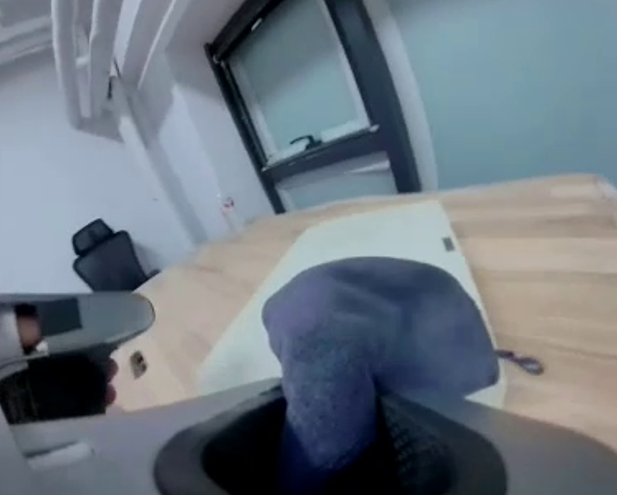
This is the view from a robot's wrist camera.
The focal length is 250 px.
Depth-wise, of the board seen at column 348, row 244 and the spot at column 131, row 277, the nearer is the board seen at column 348, row 244.
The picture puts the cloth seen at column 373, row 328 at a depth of 10.1 cm.
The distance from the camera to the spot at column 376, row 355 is 9.4 cm.
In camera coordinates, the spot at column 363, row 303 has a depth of 11.0 cm.
